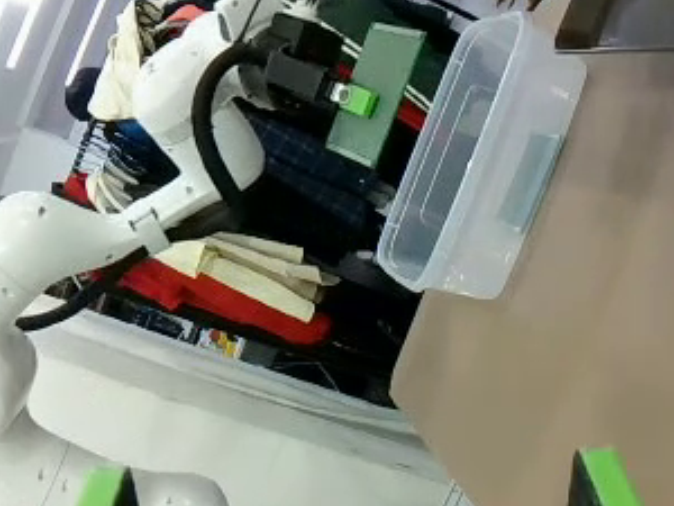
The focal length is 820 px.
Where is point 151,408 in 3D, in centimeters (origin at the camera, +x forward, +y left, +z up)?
(104.4, 24.3, -20.3)

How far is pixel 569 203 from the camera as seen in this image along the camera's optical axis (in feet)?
2.579

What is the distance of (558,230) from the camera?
0.789 metres

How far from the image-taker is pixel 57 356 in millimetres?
1024

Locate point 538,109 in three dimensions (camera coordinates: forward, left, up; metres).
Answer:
(0.795, -0.201, 0.144)

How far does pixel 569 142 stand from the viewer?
0.809 m

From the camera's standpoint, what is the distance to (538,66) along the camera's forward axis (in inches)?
30.77

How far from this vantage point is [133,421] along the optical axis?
1.044 meters

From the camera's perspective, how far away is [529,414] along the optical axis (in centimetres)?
73.3

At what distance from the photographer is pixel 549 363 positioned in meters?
0.725

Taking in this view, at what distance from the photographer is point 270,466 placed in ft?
3.496
